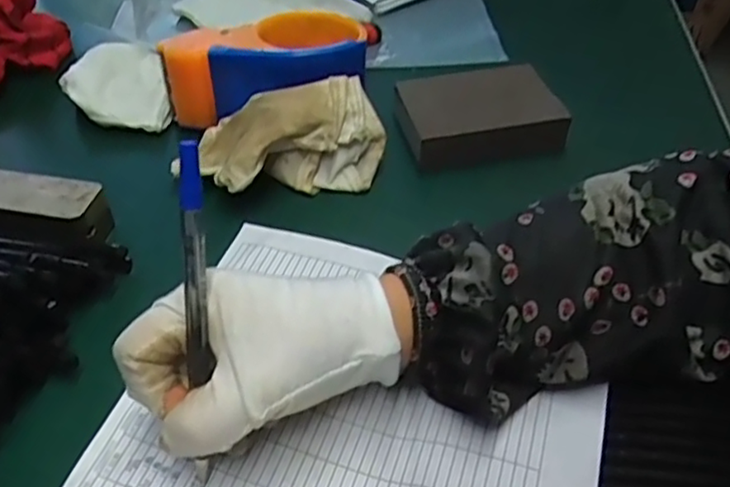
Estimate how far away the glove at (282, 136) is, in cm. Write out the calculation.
Edges: (199, 142), (385, 131)
Actual size ≈ 11.5 cm
Apparent size = √((385 − 199)² + (142 − 131)²) = 186 px
Focal length ≈ 650 px
Depth = focal length × actual size / apparent size = 650 × 11.5 / 186 = 40.2 cm
